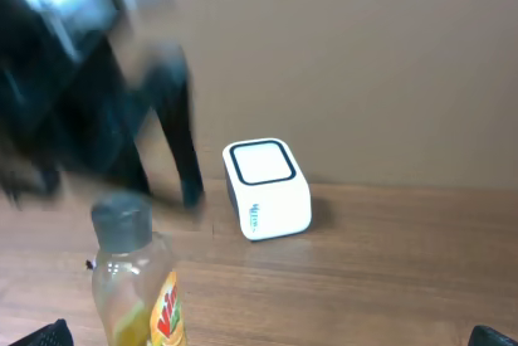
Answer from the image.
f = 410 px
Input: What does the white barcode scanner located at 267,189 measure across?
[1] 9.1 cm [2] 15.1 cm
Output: 1
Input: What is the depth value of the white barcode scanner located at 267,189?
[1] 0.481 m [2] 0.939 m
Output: 1
